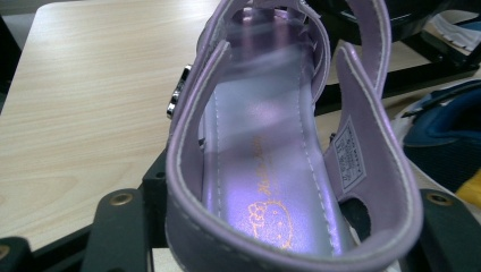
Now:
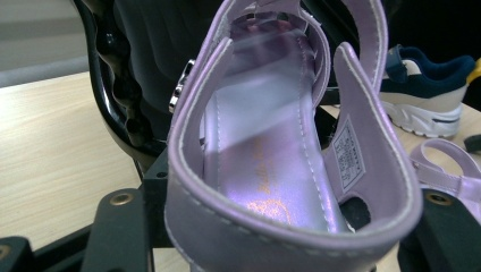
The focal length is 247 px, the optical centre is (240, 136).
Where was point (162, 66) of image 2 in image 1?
out of view
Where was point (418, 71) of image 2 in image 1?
out of view
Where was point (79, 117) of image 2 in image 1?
[204, 26]
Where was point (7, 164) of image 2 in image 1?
[154, 54]
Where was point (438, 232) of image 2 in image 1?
on the gripper
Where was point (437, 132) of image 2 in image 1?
out of view
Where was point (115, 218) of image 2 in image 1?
on the gripper
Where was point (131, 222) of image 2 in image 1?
on the gripper
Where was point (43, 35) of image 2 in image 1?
out of view
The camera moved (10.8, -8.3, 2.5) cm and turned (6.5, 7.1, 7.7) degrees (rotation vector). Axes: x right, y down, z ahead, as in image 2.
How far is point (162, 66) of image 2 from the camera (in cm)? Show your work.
Same point in image 1: out of view, so can't triangulate
Depth by eye ≈ 21.1 cm
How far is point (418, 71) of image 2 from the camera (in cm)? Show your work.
Same point in image 1: out of view, so can't triangulate
Depth by eye ≈ 32.0 cm
